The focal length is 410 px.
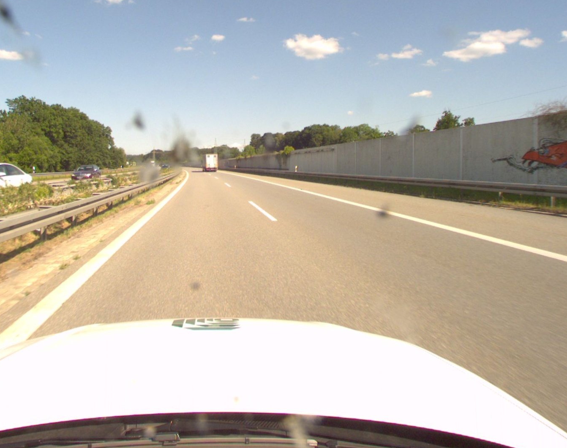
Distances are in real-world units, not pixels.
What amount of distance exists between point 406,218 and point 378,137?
57.6ft

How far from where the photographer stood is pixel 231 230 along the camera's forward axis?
31.3ft

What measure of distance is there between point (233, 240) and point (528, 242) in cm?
532

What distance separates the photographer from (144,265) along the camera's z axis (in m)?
6.16

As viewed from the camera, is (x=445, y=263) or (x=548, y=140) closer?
(x=445, y=263)

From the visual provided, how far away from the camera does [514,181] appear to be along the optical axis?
17.6 meters

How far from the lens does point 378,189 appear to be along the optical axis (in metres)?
22.8

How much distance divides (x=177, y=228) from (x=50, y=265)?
3883mm

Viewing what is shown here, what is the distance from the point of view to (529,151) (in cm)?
1677

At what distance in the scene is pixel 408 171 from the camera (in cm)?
2489

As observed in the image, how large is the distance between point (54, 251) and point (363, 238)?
5990 mm

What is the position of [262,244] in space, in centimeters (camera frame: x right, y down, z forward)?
(-47, 37, 792)

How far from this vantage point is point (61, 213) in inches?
290

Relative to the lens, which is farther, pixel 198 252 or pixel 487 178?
pixel 487 178

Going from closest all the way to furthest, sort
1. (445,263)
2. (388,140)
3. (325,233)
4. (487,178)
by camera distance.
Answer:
(445,263) < (325,233) < (487,178) < (388,140)

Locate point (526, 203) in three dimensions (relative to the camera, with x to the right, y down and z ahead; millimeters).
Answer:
(7329, -785, 14728)

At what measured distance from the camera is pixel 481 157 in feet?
62.8

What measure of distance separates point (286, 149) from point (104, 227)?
4160 cm

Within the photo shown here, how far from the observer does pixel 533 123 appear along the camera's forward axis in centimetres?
1647

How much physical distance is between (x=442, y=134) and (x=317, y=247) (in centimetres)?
1619

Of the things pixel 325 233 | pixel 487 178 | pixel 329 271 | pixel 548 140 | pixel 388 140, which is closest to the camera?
pixel 329 271

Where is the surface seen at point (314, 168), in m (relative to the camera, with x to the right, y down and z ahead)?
(2.68, -5.51, 41.71)

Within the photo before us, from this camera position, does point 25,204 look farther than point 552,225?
No
